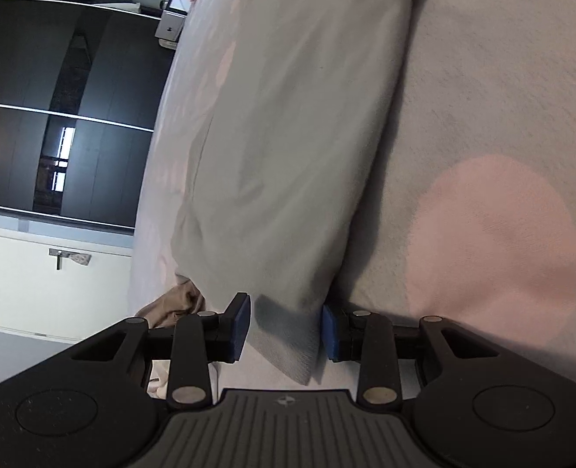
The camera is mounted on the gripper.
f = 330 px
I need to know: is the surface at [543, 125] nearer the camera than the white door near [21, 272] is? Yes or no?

Yes.

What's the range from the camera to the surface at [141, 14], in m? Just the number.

1.961

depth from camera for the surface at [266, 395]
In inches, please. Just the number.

2.5

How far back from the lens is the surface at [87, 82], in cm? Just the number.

192.1

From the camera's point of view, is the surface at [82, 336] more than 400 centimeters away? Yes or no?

No.

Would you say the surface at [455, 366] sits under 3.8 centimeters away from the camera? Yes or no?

No.

